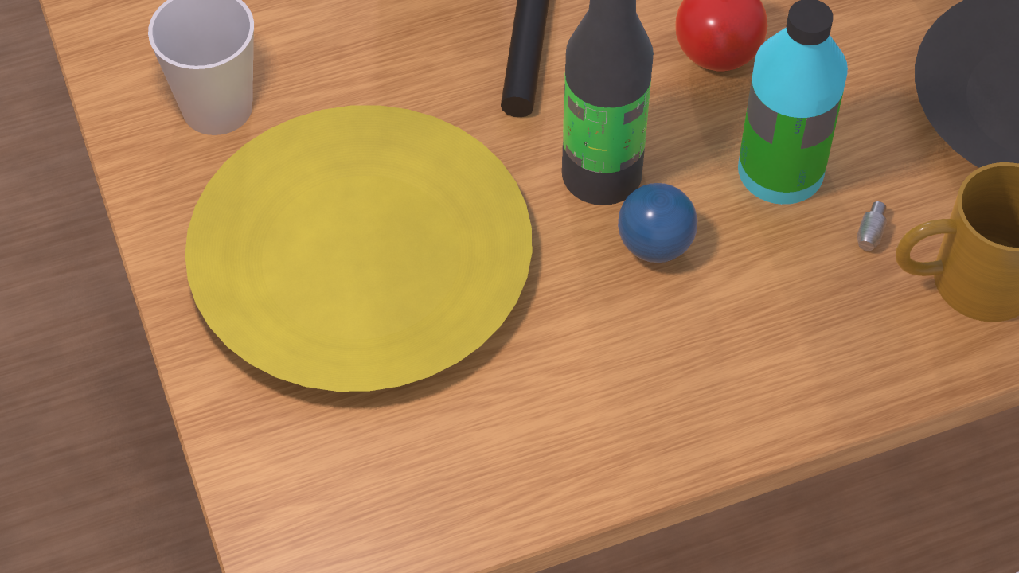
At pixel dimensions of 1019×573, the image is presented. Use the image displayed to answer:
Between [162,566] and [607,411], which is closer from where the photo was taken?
[607,411]

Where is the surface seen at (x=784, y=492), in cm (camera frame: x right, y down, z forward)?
(29.4, 22.0, 207.8)

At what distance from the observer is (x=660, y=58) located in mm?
1507

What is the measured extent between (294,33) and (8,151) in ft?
3.006

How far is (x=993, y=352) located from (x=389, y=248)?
0.434 metres

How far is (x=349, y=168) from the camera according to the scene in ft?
4.732

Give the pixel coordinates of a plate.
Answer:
(358,248)

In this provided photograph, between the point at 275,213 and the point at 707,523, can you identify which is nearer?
the point at 275,213

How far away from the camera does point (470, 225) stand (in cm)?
141.2

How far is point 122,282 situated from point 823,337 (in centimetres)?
108.5

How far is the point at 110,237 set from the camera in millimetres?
2260

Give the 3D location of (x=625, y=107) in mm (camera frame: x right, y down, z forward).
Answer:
(80, -123, 1338)

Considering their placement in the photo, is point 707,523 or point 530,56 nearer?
point 530,56

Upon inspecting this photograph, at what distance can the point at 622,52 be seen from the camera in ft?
4.268

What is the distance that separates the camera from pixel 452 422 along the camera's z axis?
1331 mm

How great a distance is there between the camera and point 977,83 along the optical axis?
1.488m

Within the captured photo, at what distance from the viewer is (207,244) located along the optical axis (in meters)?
1.392

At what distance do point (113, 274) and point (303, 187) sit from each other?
2.808 ft

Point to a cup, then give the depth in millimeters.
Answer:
[206,42], 1461 millimeters
